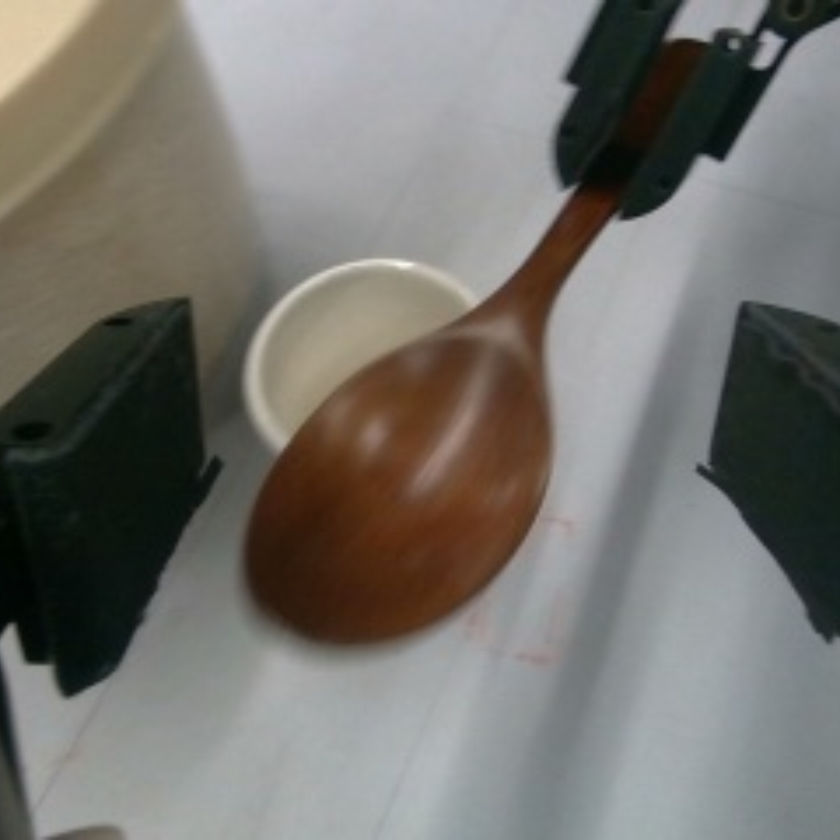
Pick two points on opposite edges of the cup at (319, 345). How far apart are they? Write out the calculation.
True span ≈ 5.7 cm
Opposite edges: (247, 400), (423, 268)
Apparent span = √((423 − 247)² + (400 − 268)²) = 220 px
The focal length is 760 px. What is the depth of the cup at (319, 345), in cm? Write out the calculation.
Distance = focal length × true span / apparent span = 760 × 5.7 / 220 = 19.7 cm
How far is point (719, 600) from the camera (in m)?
0.222
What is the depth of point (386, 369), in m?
0.132
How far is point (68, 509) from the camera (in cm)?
7.7
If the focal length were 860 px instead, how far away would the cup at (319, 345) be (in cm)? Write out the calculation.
Distance = focal length × true span / apparent span = 860 × 5.7 / 220 = 22.3 cm
